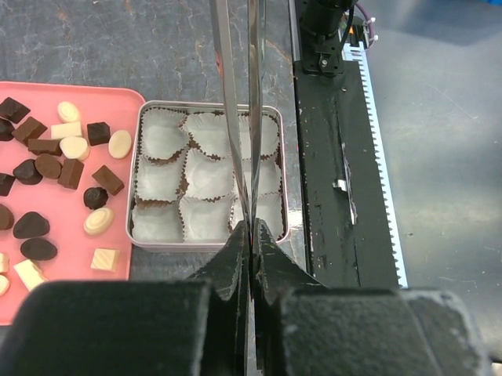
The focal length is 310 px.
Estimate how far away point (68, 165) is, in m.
0.379
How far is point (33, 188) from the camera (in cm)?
38.2
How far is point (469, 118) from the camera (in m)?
0.512
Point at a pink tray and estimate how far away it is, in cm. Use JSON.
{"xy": [114, 106], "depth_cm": 43.3}
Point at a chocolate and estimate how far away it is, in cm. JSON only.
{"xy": [107, 179], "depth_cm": 38.1}
